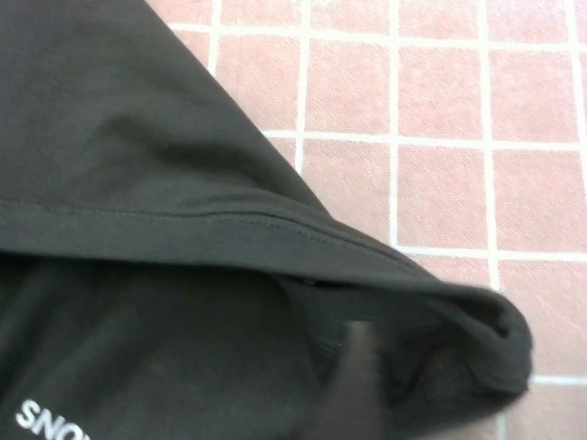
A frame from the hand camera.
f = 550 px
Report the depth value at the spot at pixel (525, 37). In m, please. 0.243 meters
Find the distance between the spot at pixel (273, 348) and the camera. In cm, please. 19.9 centimeters
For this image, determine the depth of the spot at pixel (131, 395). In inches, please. 7.6 inches
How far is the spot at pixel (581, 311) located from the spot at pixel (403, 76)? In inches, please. 4.7 inches
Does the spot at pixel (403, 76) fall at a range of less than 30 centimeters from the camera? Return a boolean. true
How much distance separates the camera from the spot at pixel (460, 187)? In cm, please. 22.4 centimeters
